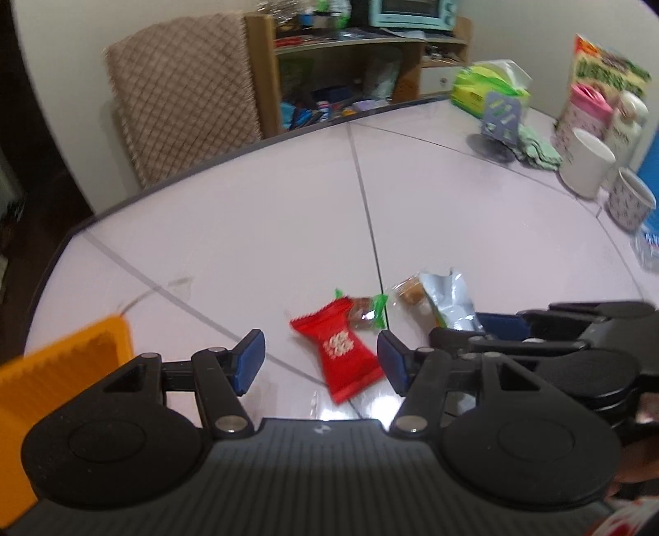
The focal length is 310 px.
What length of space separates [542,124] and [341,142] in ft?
1.68

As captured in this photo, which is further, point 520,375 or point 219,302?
point 219,302

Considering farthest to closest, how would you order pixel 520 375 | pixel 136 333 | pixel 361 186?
pixel 361 186 → pixel 136 333 → pixel 520 375

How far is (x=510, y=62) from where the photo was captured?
0.39m

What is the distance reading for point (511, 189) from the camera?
0.36m

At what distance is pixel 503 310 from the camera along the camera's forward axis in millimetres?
245

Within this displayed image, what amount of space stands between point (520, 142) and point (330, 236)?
1.181ft

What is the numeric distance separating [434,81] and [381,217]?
3.494 ft

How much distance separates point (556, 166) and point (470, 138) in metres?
0.16

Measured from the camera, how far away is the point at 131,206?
357 millimetres

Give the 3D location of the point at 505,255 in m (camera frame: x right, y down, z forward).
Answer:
(0.196, -0.006, 0.285)

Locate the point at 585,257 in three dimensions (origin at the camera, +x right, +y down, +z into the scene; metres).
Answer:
(0.329, -0.004, 0.278)

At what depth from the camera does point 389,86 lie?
1.08 meters

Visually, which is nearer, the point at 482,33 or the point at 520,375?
the point at 520,375

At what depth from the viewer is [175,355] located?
0.749 ft

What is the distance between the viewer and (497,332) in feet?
0.60

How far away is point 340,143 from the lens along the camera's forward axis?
42.6 cm

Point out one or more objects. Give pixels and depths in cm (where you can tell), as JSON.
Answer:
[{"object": "small brown candy", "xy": [407, 288], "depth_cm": 24.6}, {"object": "pouch", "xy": [446, 298], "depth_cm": 21.3}, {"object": "phone stand", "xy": [500, 128], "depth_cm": 37.0}, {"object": "green-ended wrapped candy", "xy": [366, 313], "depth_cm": 23.4}, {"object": "orange tray", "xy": [61, 363]}, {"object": "red candy packet", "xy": [344, 349], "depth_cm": 20.2}]
